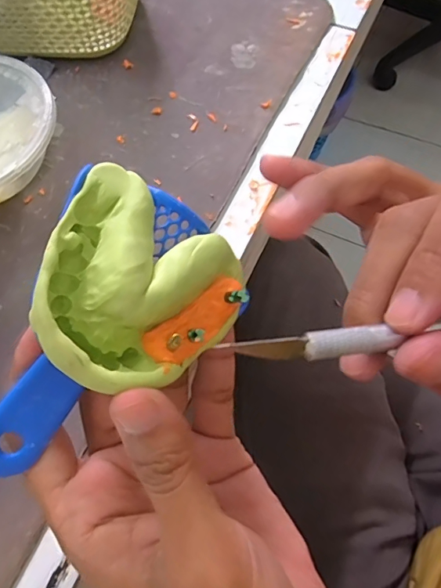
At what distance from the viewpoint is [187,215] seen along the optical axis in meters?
0.15

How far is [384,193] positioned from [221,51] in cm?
21.1

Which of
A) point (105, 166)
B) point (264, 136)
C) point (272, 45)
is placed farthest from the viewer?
point (272, 45)

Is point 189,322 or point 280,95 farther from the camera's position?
point 280,95

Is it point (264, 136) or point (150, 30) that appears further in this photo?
point (150, 30)

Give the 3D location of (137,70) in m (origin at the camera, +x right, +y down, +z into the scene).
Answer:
(-0.059, -0.159, 0.303)

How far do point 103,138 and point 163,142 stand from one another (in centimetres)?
3.9

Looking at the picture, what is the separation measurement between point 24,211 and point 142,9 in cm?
19.7

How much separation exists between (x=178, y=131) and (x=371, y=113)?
1191 mm

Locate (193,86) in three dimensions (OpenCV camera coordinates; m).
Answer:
(-0.019, -0.142, 0.297)

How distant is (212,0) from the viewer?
1.102 feet

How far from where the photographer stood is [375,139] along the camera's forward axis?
1.30 meters

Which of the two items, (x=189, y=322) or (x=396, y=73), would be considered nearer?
(x=189, y=322)

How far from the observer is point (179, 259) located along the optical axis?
0.14m

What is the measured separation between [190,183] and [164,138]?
40mm

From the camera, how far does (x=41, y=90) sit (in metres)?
0.24

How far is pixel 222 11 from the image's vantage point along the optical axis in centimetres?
33.0

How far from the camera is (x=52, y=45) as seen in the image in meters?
0.29

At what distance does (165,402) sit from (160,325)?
0.077 feet

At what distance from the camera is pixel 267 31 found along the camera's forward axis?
0.32m

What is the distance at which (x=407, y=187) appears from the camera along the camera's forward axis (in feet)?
0.56

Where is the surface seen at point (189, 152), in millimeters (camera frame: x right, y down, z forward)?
(-20, -89, 275)

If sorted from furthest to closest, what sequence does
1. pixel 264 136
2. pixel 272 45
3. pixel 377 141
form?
pixel 377 141 > pixel 272 45 > pixel 264 136
